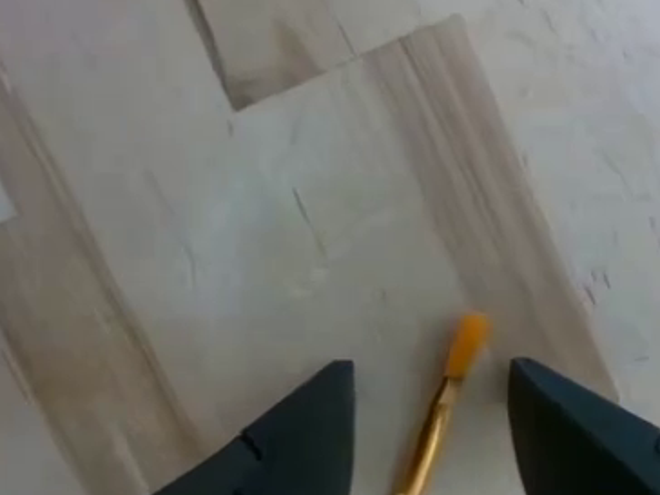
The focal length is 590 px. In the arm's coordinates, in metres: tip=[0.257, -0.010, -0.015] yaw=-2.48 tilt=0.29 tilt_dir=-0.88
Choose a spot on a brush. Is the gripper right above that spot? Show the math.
Brush: pixel (428, 434)
Spot straight below the gripper: (445, 388)
Offset right in the picture: about -0.003 m
Offset up in the picture: about -0.008 m
Picture right, in the arm's axes = (cos(yaw), sin(yaw)) = (cos(-2.48), sin(-2.48)) = (-0.789, -0.614)
Picture up, in the arm's axes = (-sin(yaw), cos(yaw)) = (0.614, -0.789)
Move = offset right * picture right + offset up * picture up = -0.003 * (-0.789, -0.614) + (-0.008) * (0.614, -0.789) = (-0.003, 0.008) m
Target = tip + move = (0.257, -0.010) + (-0.003, 0.008) = (0.254, -0.002) m
Length of the move = sqrt((-0.003)^2 + 0.008^2) = 0.009 m
Lined up (within 0.02 m)? 0.009 < 0.02, so yes
